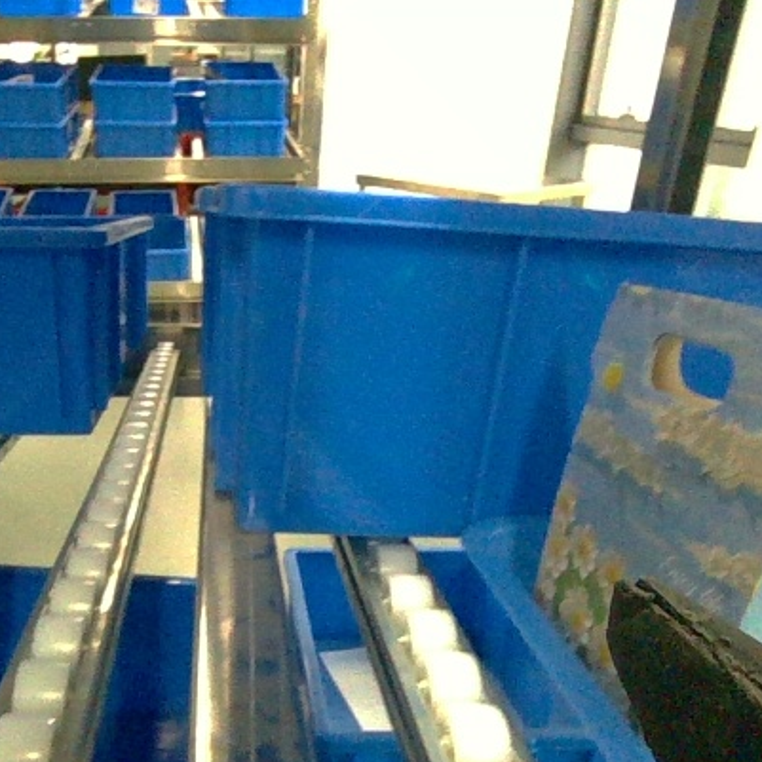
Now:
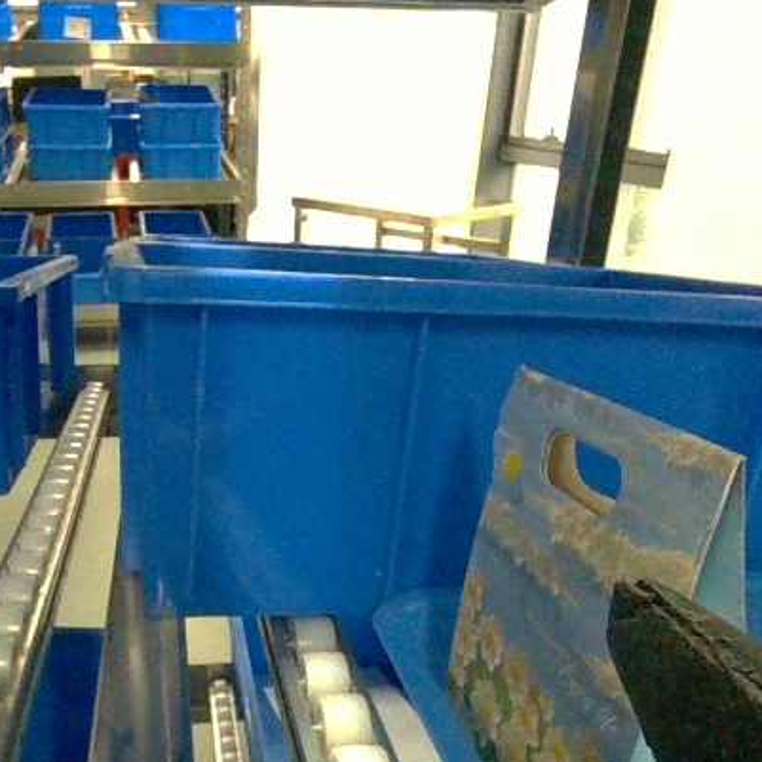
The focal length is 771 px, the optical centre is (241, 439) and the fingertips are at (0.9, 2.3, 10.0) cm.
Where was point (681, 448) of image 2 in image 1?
out of view
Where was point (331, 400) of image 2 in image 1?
[427, 322]
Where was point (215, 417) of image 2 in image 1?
[314, 335]
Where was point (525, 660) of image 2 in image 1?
[621, 561]
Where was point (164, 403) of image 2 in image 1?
[265, 318]
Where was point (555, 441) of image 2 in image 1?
[661, 347]
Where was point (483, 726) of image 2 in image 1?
[573, 632]
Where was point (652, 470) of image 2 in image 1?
out of view
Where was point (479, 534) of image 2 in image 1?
[574, 450]
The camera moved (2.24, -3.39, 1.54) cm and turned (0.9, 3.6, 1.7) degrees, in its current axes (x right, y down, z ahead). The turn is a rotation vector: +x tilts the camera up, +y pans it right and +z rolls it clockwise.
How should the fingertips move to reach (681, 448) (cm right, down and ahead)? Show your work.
Same point in image 1: out of view, so can't triangulate
Depth by eye ≈ 21.0 cm
Right of the camera = (x - centre x) × depth / focal length = (681 - 241) × 21.0 / 771 = 12.0 cm
Down from the camera = (y - centre y) × depth / focal length = (448 - 439) × 21.0 / 771 = 0.2 cm
From the fingertips = (right, down, depth) - fingertips = (12.0, 0.2, 21.0) - (0.9, 2.3, 10.0) = (11.1, -2.1, 11.0) cm
Would the fingertips close on that exact spot? no
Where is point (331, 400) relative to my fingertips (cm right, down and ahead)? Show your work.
Same point in image 1: (427, 322)
Lens distortion: small
With the camera's turn undone = (427, 322) rotated by (-0.9, -3.6, -1.7) degrees = (373, 331)
Shift in y = 331 - 400 = -69 px
Pixels from centre = 331 - 439 = -108 px
Depth = (focal length × move down - pixels from centre × move ahead) / shift = (771 × (-3.39) - (-108) × 1.54) / (-69) = (-2613.69 - (-166.32)) / (-69) = -2447.37 / (-69) = 35.5 cm
Right of the camera = (x - centre x) × depth / focal length = (331 - 241) × 35.5 / 771 = 4.1 cm
Down from the camera = (y - centre y) × depth / focal length = (400 - 439) × 35.5 / 771 = -1.8 cm
From the fingertips = (right, down, depth) - fingertips = (4.1, -1.8, 35.5) - (0.9, 2.3, 10.0) = (3.2, -4.1, 25.5) cm
Would the fingertips close on that exact spot? no
